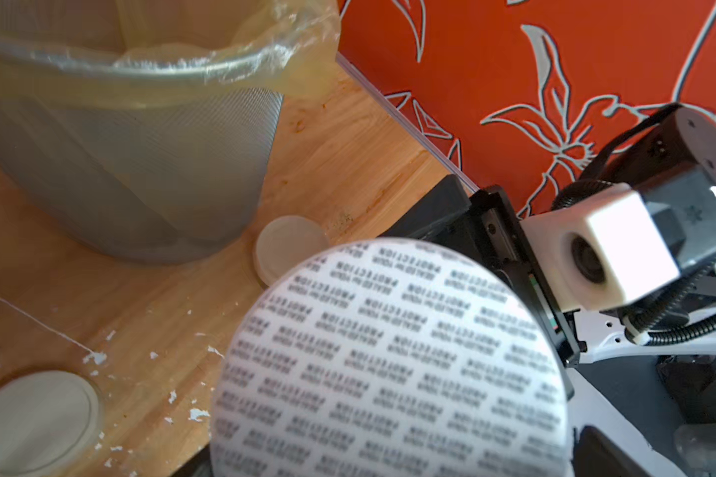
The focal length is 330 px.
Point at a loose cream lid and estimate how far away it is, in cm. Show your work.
Pixel: (33, 424)
Edge pixels: (12, 380), (50, 474)
Apparent span = sqrt((50 - 12)^2 + (474 - 380)^2) = 101 px
Actual span ≈ 8.2 cm
Depth = focal length * actual span / apparent span = 330 * 8.2 / 101 = 26.8 cm
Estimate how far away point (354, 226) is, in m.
0.518
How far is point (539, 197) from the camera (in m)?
0.698
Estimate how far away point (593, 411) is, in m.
0.580
